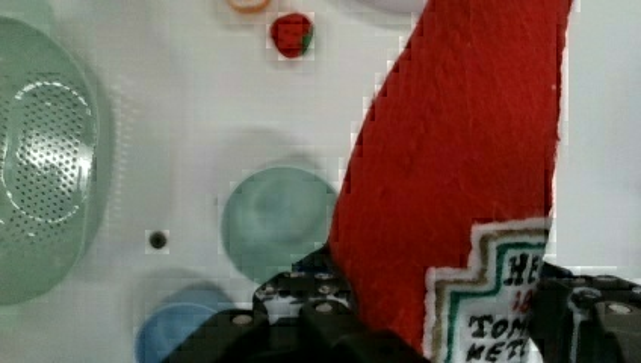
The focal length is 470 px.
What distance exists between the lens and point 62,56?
467 millimetres

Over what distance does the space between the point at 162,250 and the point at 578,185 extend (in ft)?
1.39

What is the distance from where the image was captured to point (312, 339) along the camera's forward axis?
0.10 meters

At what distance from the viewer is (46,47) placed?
46.4cm

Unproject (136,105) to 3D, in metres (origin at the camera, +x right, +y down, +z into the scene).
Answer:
(-0.189, -0.071, 0.464)

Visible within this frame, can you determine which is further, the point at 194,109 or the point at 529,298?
the point at 194,109

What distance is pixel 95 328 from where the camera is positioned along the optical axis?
471mm

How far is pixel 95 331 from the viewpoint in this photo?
1.544 feet

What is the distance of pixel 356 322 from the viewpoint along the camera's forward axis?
10.1cm

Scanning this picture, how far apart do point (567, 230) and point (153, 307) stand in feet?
1.38

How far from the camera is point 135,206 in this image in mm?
474

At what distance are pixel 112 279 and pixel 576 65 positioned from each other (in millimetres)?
524

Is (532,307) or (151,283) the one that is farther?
(151,283)

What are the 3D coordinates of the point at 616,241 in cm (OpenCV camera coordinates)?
(28.5, 6.4, 46.2)

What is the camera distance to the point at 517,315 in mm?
121

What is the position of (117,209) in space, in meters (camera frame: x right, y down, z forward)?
(-0.213, 0.033, 0.475)

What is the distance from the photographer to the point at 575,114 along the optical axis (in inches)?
18.95

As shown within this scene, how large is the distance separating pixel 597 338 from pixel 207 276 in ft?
1.35

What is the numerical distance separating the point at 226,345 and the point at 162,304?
41.1 cm

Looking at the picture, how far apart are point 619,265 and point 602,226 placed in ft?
0.14
